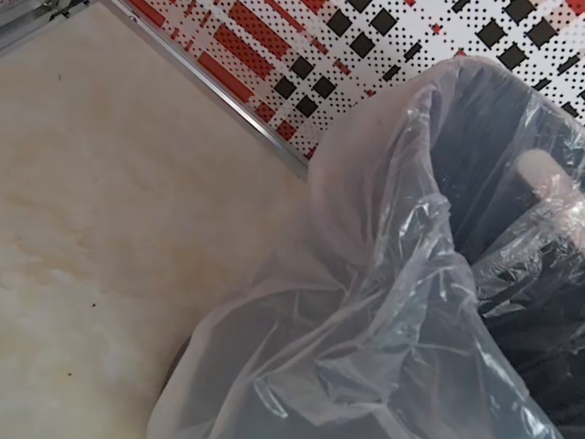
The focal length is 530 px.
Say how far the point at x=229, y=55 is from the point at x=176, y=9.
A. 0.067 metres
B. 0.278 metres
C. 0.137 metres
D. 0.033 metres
A

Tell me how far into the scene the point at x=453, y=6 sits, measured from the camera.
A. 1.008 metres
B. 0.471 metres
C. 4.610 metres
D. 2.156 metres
B

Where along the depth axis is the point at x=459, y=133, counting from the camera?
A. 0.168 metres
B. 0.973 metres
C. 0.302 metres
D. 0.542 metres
C

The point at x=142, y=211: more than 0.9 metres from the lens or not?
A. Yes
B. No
B

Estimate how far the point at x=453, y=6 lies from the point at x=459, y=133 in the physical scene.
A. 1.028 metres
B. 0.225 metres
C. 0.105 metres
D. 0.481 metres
B

